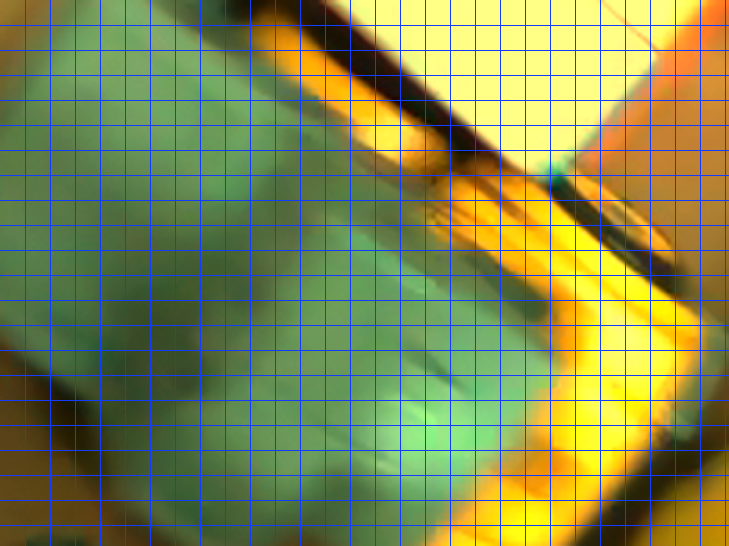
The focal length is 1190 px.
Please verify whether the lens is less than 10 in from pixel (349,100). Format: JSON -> {"result": true}
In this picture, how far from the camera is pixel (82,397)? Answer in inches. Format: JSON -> {"result_in": 6.7}
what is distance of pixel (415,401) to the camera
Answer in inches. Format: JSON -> {"result_in": 5.9}
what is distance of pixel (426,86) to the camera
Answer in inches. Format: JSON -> {"result_in": 6.4}
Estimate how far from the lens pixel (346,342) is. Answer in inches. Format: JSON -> {"result_in": 5.6}
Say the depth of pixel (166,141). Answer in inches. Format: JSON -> {"result_in": 6.4}
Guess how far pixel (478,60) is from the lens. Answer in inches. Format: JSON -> {"result_in": 6.3}
